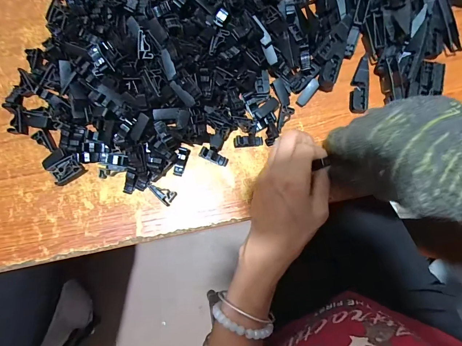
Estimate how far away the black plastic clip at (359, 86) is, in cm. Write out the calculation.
Endpoints: (364, 54), (360, 113)
Actual size ≈ 6.5 cm
Apparent size = √((364 − 360)² + (113 − 54)²) = 59 px
Focal length ≈ 290 px
Distance from the camera = focal length × actual size ÷ apparent size = 290 × 6.5 ÷ 59 = 31.9 cm
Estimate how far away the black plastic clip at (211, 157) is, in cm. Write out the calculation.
Endpoints: (200, 150), (227, 163)
Actual size ≈ 3.1 cm
Apparent size = √((227 − 200)² + (163 − 150)²) = 30 px
Distance from the camera = focal length × actual size ÷ apparent size = 290 × 3.1 ÷ 30 = 30.0 cm
